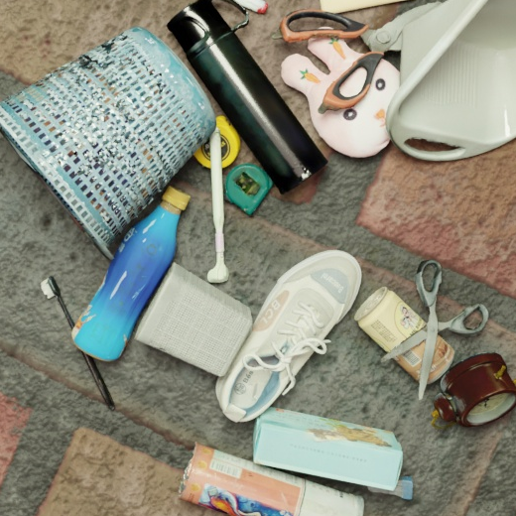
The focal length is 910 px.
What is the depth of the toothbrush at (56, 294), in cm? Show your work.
Opposite edges: (44, 278), (109, 408)
Physical span across the view ≈ 17.9 cm
Apparent span = sqrt((109 - 44)^2 + (408 - 278)^2) = 145 px
Distance from the camera = focal length * physical span / apparent span = 910 * 17.9 / 145 = 112.3 cm
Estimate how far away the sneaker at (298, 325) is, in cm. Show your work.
Opposite edges: (341, 250), (236, 422)
Physical span across the view ≈ 23.7 cm
Apparent span = sqrt((341 - 236)^2 + (422 - 250)^2) = 202 px
Distance from the camera = focal length * physical span / apparent span = 910 * 23.7 / 202 = 106.8 cm
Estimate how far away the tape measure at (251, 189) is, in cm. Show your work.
Opposite edges: (259, 166), (232, 204)
Physical span across the view ≈ 5.6 cm
Apparent span = sqrt((259 - 232)^2 + (204 - 166)^2) = 47 px
Distance from the camera = focal length * physical span / apparent span = 910 * 5.6 / 47 = 108.4 cm
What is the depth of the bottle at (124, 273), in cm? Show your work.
Opposite edges: (182, 192), (90, 356)
Physical span across the view ≈ 22.5 cm
Apparent span = sqrt((182 - 90)^2 + (356 - 192)^2) = 188 px
Distance from the camera = focal length * physical span / apparent span = 910 * 22.5 / 188 = 108.9 cm
